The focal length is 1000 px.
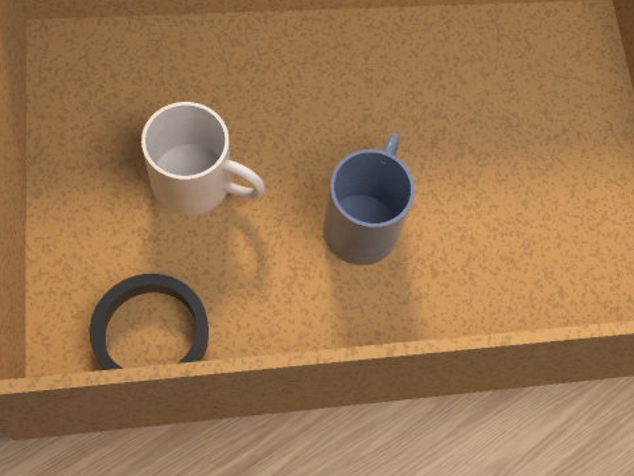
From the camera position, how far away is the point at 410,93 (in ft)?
3.135

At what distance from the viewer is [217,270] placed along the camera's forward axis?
2.894 feet

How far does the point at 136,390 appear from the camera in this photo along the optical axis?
70.4cm

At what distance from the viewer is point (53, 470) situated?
0.820 meters

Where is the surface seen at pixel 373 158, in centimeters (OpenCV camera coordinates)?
(4.7, -6.7, 83.4)

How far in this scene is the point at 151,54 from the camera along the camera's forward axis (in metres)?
0.952

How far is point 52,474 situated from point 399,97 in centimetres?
45.4

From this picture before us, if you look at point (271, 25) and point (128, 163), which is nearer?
point (128, 163)

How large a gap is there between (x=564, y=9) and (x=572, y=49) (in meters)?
0.047

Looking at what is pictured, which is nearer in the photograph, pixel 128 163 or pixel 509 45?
pixel 128 163

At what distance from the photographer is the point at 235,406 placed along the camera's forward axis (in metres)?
0.798

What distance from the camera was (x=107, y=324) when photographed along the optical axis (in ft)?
2.817

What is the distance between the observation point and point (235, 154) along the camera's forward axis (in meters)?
0.922

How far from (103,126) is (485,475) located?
0.460 metres

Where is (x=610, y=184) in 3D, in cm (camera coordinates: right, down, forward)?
(28.1, -5.1, 93.5)

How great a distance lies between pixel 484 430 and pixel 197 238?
301 mm
